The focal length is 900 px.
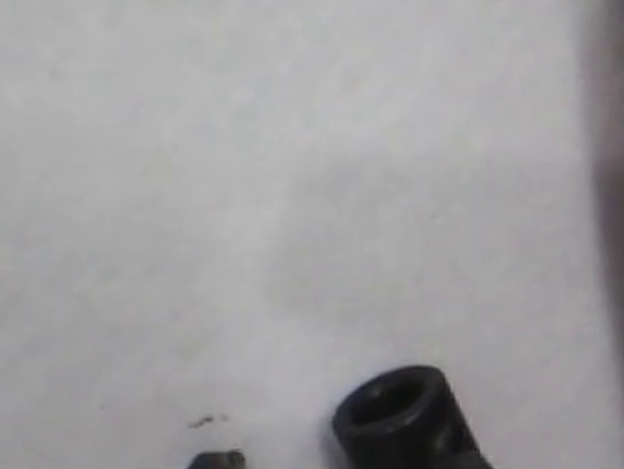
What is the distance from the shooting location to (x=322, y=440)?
14.1cm

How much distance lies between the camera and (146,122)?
4.95 inches

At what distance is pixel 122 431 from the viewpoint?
13.4 centimetres

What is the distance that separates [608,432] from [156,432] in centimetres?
7.5

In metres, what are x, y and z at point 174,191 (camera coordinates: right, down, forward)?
(-0.019, -0.006, 0.128)

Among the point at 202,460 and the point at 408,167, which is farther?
the point at 408,167

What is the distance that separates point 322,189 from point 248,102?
0.017 metres

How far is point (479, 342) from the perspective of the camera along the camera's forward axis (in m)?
0.143

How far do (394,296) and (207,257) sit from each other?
0.029 m

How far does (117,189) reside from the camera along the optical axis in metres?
0.127

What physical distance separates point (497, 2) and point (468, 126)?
18 mm

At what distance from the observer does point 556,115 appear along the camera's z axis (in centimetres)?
13.8

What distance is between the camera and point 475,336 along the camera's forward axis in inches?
5.62

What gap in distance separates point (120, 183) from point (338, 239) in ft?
0.107

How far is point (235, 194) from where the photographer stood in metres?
0.130

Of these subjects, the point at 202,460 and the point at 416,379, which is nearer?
the point at 202,460

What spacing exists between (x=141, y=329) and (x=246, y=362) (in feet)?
0.054

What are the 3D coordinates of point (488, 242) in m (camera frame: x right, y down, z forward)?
(0.027, 0.001, 0.140)

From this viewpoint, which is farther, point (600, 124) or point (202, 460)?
point (600, 124)

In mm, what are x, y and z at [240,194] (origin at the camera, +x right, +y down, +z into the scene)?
(-10, -6, 130)

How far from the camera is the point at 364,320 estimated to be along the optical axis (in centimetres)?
13.8
